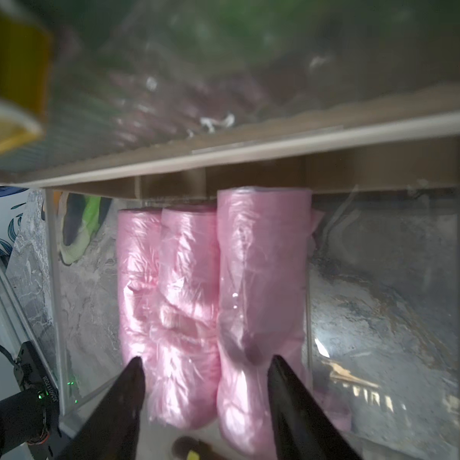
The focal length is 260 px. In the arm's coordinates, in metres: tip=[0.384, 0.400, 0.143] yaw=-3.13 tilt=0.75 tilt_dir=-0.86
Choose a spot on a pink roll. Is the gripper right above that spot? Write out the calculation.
Pink roll: pixel (182, 400)
Spot straight below the gripper: (223, 361)
Offset right in the image ~ -0.019 m
Offset up in the image ~ -0.019 m
Image right, in the arm's axes = (cos(yaw), sin(yaw)) = (cos(-3.13), sin(-3.13)) = (-1.000, -0.012)
Image up, in the arm's axes = (-sin(yaw), cos(yaw)) = (0.012, -1.000)
Move = offset right * image right + offset up * image up = -0.019 * (-1.000, -0.012) + (-0.019) * (0.012, -1.000) = (0.019, 0.019) m
New position = tip + move = (0.384, 0.400) + (0.019, 0.019) = (0.403, 0.419) m
Distance to move = sqrt(0.019**2 + 0.019**2) = 0.027 m
Lined up (within 0.02 m)? 0.027 >= 0.02, so no
